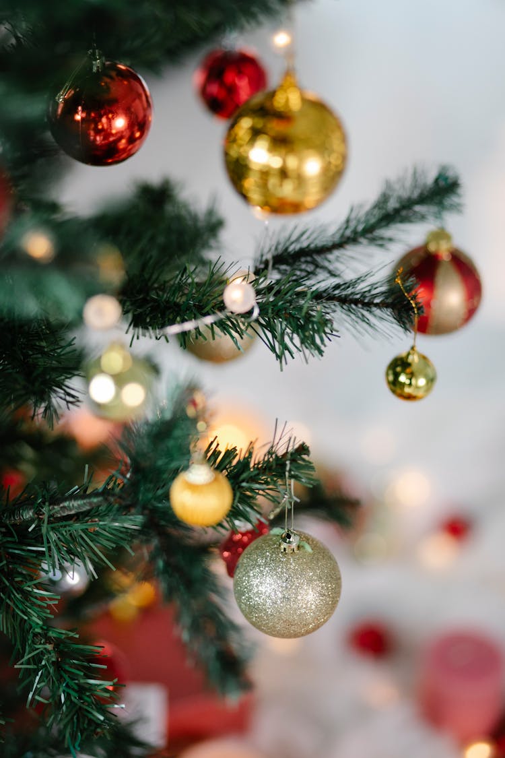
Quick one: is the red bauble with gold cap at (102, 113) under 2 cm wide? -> No
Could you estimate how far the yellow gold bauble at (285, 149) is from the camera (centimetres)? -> 63.4 cm
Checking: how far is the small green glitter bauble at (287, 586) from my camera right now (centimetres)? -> 54.9 cm
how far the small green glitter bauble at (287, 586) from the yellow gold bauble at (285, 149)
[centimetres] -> 26.4 cm
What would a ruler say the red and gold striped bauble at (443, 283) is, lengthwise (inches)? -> 2.5 in
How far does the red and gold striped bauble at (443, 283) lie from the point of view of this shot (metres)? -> 0.653 m
